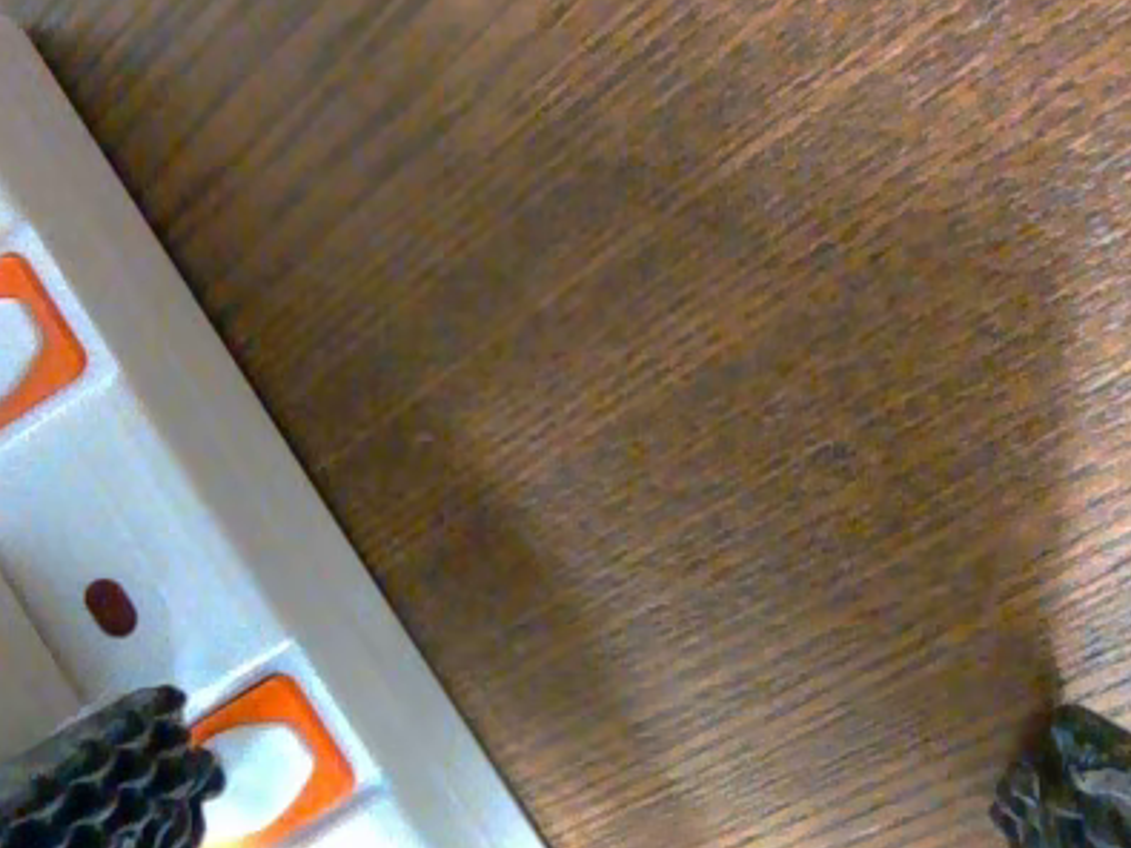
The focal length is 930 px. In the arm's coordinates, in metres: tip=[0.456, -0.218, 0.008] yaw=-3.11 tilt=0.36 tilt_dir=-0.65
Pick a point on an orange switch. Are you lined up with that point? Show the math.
Orange switch: at (267, 737)
Spot straight below the gripper: (658, 669)
Gap right in the picture ≈ -0.038 m
Gap up in the picture ≈ -0.002 m
Picture right, in the arm's axes = (cos(yaw), sin(yaw)) = (cos(-3.11), sin(-3.11)) = (-1.000, -0.032)
Picture up, in the arm's axes = (-sin(yaw), cos(yaw)) = (0.032, -1.000)
Move = gap right × picture right + gap up × picture up = -0.038 × (-1.000, -0.032) + (-0.002) × (0.032, -1.000) = (0.038, 0.003) m
New position = tip + move = (0.456, -0.218) + (0.038, 0.003) = (0.494, -0.215) m
Length of the move = √(0.038² + 0.003²) = 0.038 m
Lined up (within 0.02 m)? 0.038 ≥ 0.02, so no
